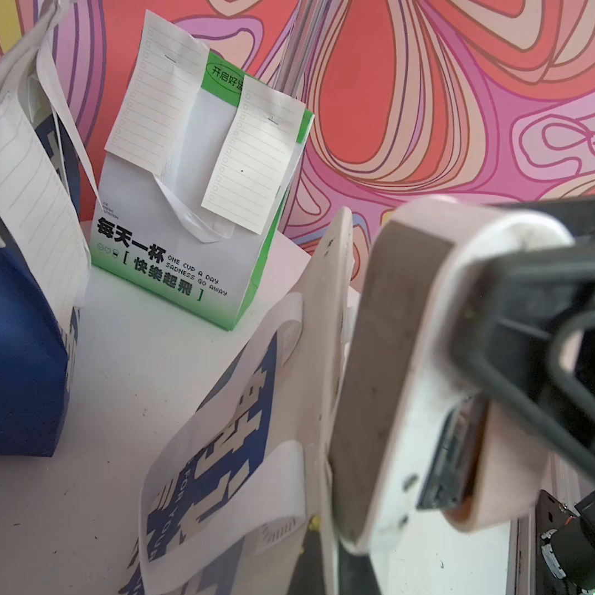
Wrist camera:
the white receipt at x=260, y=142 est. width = 0.07 meters
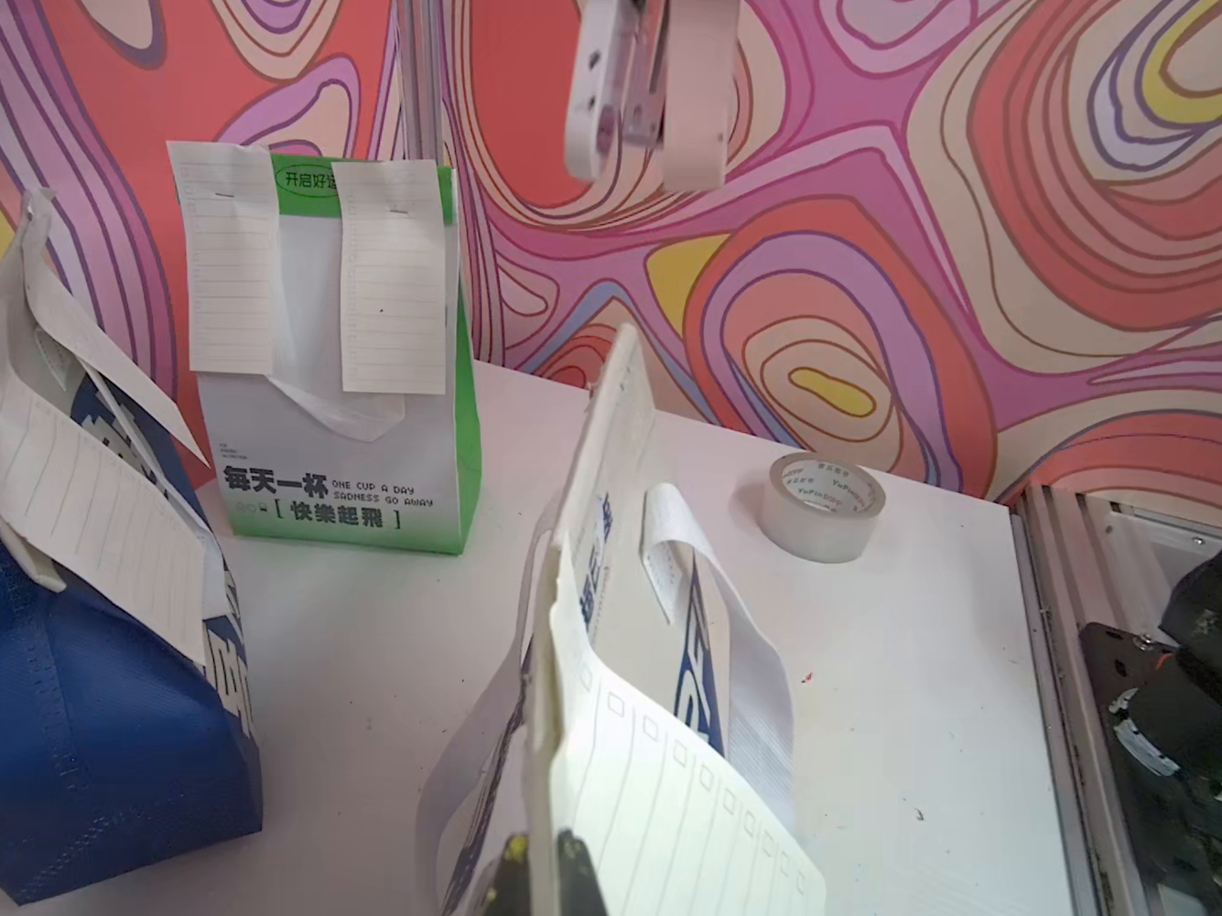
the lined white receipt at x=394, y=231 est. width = 0.07 meters
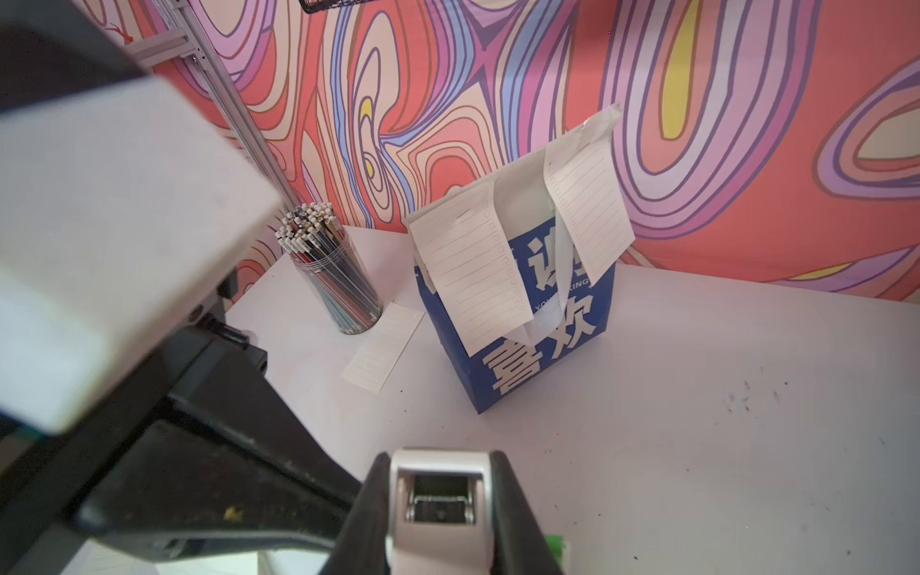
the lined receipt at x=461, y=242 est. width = 0.07 meters
